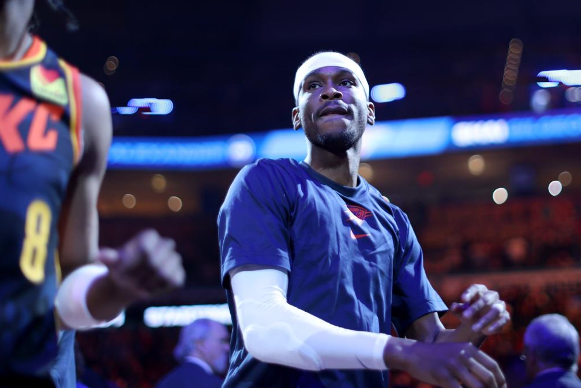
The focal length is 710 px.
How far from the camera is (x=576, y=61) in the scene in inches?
770

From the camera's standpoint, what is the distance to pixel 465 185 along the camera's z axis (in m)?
22.2

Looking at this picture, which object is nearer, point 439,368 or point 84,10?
point 439,368

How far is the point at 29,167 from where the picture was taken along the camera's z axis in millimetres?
1462

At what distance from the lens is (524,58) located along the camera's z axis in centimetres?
2037

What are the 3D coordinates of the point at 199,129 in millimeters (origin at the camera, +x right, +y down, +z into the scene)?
(-2673, -1918, 20991)

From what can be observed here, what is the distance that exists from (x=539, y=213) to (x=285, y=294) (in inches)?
737

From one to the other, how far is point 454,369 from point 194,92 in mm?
20298

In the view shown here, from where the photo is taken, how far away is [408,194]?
2237 centimetres

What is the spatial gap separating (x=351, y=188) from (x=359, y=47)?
784 inches

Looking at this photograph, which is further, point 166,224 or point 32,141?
point 166,224

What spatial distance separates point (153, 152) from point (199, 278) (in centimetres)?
379

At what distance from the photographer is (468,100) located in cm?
1958

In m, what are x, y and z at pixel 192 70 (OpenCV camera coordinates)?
(-3.04, -3.82, 22.01)

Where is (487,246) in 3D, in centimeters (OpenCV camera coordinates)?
(519, 138, 1861)

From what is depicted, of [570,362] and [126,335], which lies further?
[126,335]

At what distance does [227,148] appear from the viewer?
66.7ft

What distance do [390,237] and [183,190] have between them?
20542 mm

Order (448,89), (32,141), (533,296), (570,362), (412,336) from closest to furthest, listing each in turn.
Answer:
1. (32,141)
2. (412,336)
3. (570,362)
4. (533,296)
5. (448,89)

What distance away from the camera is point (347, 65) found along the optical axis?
2.89 metres

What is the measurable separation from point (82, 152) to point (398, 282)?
1.48 m

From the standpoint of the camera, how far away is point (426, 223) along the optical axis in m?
20.2

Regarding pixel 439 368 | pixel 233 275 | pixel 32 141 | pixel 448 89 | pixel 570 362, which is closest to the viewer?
pixel 32 141
